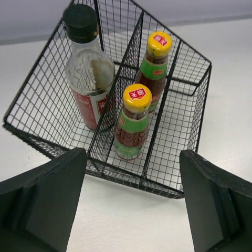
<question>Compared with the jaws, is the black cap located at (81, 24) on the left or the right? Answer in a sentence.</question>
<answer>The answer is left.</answer>
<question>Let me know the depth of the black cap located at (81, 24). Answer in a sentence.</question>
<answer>I'd estimate 7.3 inches.</answer>
